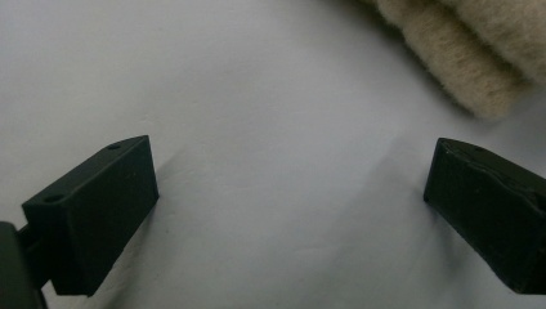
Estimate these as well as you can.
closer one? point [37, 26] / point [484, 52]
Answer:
point [484, 52]
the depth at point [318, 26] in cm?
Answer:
13.1
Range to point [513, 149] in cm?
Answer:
10.9
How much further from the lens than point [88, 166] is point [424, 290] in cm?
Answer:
2.0
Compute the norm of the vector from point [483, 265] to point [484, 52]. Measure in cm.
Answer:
7.4
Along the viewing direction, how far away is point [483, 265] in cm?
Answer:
9.1
